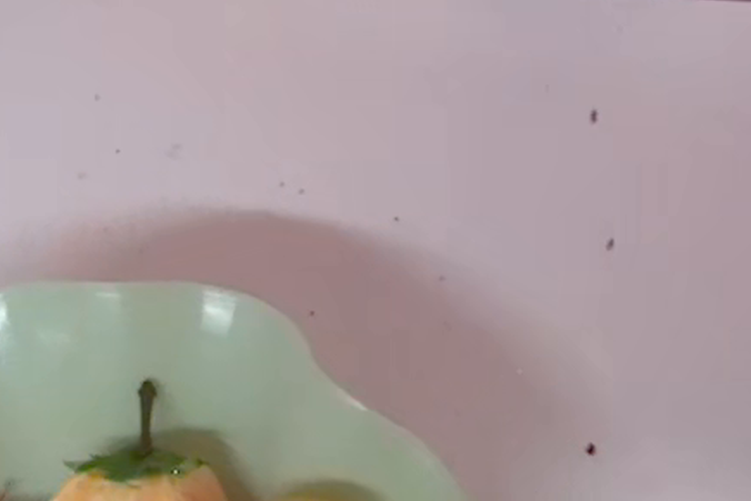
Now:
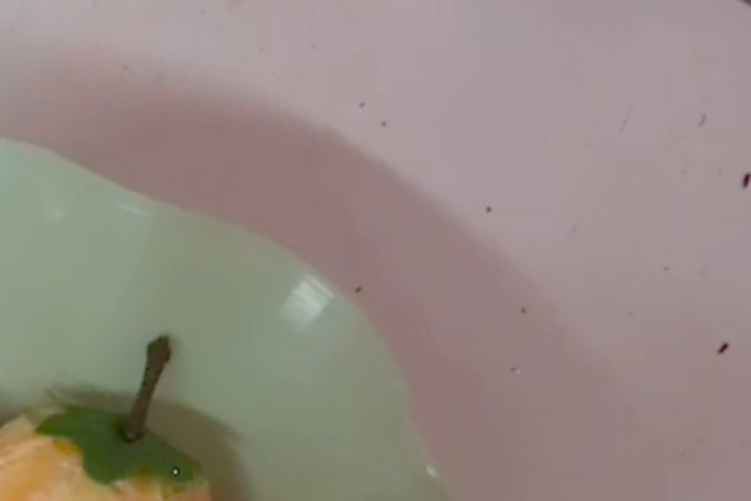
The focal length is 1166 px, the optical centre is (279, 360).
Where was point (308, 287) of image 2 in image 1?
[213, 300]
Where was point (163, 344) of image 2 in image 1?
[147, 386]
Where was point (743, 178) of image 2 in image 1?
[591, 115]
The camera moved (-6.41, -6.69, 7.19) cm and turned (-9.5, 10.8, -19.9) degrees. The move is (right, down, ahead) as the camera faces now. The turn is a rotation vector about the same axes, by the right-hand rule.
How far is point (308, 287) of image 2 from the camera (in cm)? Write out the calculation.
Match in image 1: (213, 300)
Lens distortion: small
Corrected for the turn = (213, 300) rotated by (9.5, -10.8, 19.9) degrees = (48, 42)
Parallax in x = 48 - 308 = -260 px
Pixels from centre = 48 - 279 = -231 px
Depth = (focal length × move right - pixels from centre × move ahead) / parallax = (1166 × (-6.41) - (-231) × 7.19) / (-260) = (-7474.06 - (-1660.89)) / (-260) = -5813.17 / (-260) = 22.4 cm
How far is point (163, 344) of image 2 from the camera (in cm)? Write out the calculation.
Match in image 1: (147, 386)
Lens distortion: small
Corrected for the turn = (147, 386) rotated by (9.5, -10.8, 19.9) degrees = (-49, 103)
Parallax in y = 103 - 344 = -241 px
Pixels from centre = 103 - 360 = -257 px
Depth = (focal length × move down - pixels from centre × move ahead) / parallax = (1166 × (-6.69) - (-257) × 7.19) / (-241) = (-7800.54 - (-1847.83)) / (-241) = -5952.71 / (-241) = 24.7 cm
